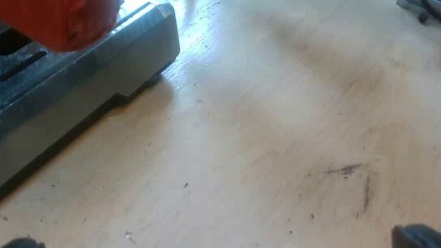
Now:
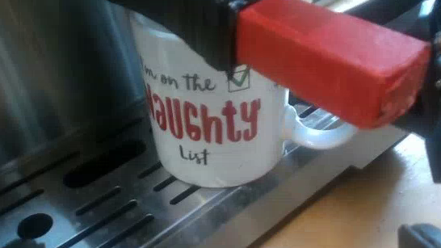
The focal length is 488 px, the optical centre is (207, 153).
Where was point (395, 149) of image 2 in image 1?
[162, 75]
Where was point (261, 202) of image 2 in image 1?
[17, 134]
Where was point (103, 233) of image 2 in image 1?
out of view
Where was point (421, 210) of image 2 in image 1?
[184, 133]
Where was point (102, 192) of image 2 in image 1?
out of view
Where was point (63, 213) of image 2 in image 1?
out of view
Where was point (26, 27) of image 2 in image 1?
out of view
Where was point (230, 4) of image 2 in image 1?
out of view
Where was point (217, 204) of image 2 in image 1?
out of view
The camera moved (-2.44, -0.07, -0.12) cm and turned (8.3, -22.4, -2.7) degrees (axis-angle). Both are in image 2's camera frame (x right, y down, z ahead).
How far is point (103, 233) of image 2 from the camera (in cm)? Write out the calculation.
Match in image 1: out of view, so can't triangulate
Estimated depth ≈ 25.7 cm
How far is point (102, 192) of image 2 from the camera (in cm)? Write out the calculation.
Match in image 1: out of view, so can't triangulate
Estimated depth ≈ 28.0 cm
